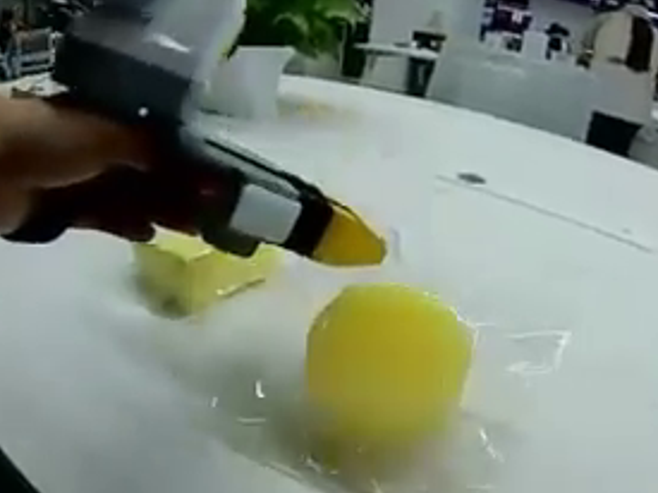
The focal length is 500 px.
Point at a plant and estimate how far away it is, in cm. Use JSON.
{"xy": [302, 8], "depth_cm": 71.6}
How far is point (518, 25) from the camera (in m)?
4.90
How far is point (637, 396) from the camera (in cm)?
29.3
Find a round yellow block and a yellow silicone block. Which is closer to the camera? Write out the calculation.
Round yellow block: at (386, 350), depth ~ 23.1 cm
Yellow silicone block: at (185, 274), depth ~ 30.7 cm
Compare the depths: 23.1 < 30.7
Closer: round yellow block
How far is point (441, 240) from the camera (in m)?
0.45
